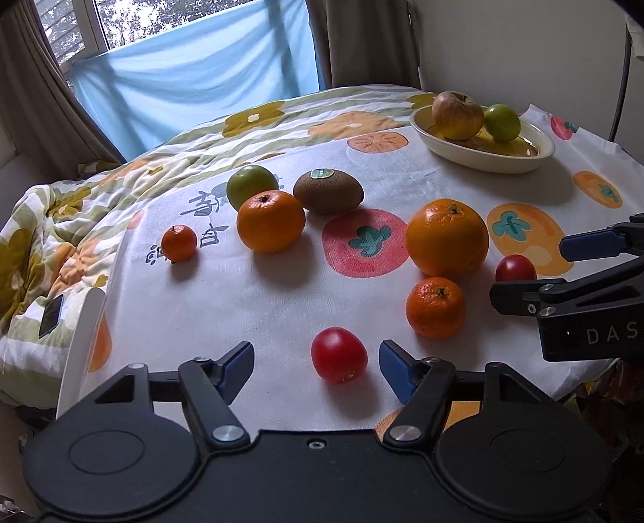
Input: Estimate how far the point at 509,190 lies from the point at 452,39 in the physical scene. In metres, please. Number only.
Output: 1.215
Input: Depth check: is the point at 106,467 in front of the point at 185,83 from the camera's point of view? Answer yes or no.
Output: yes
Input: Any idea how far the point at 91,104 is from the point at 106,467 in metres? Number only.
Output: 1.842
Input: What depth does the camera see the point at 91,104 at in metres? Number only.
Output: 1.066
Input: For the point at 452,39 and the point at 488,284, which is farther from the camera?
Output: point at 452,39
